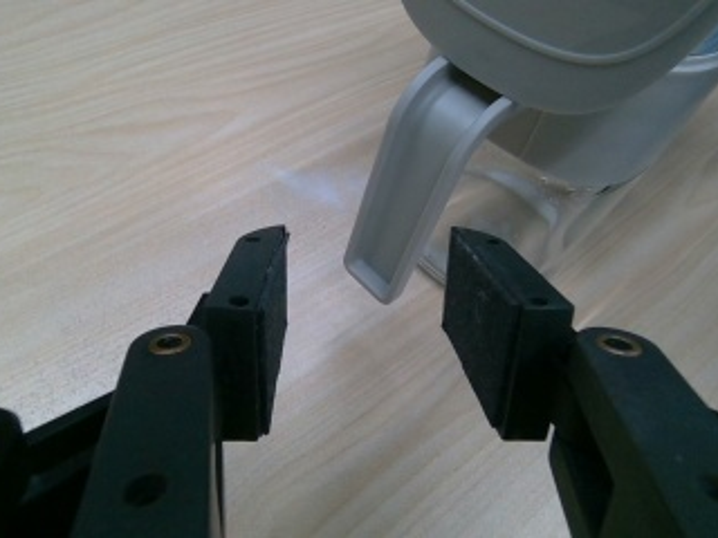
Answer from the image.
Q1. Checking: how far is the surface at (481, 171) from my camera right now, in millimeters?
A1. Around 241 millimeters.

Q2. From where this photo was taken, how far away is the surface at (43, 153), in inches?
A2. Around 7.9 inches.

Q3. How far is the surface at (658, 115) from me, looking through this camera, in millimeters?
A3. Around 123 millimeters.

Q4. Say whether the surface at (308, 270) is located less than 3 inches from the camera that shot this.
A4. No.

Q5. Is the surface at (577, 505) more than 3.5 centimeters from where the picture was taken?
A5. Yes.

